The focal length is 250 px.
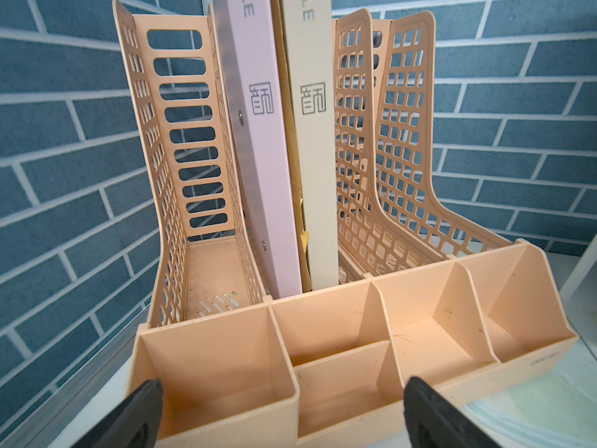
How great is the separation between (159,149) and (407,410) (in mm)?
318

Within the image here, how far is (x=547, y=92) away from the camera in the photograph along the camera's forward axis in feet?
1.18

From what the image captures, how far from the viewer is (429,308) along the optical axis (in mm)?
238

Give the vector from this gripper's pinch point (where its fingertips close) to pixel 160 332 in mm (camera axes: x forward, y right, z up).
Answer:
(54, -79, -7)

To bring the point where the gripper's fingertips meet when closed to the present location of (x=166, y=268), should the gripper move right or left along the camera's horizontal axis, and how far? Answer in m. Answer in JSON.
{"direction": "left", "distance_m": 0.118}

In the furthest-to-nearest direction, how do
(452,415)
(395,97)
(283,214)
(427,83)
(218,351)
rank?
(395,97) → (427,83) → (218,351) → (283,214) → (452,415)

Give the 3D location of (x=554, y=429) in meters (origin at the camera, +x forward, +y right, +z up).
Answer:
(0.203, 0.202, -0.151)

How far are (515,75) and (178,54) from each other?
1.403ft

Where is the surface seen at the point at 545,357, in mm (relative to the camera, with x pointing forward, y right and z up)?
(209, 197, -100)

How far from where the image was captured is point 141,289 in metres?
0.34

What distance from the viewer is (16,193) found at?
0.20 metres

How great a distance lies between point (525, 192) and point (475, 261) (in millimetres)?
281

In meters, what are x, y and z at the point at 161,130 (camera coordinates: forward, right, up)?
(0.304, -0.170, 0.107)

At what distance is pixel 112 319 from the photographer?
303mm

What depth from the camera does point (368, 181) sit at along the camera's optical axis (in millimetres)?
344

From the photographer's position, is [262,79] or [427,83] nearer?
[262,79]

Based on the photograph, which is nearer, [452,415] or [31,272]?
[452,415]

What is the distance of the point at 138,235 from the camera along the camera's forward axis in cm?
32.7

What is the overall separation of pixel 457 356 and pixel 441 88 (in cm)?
34.2

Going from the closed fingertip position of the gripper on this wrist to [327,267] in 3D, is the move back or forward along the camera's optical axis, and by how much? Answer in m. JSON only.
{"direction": "forward", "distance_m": 0.084}

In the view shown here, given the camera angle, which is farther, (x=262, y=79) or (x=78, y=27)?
(x=78, y=27)

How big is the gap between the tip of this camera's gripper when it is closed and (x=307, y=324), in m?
0.09

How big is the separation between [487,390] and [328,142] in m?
0.23

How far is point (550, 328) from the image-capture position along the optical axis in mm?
227

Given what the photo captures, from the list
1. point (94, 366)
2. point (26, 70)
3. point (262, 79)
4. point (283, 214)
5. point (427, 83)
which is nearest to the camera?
point (262, 79)

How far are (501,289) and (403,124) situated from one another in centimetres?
22.7

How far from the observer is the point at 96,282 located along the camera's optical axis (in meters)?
0.28
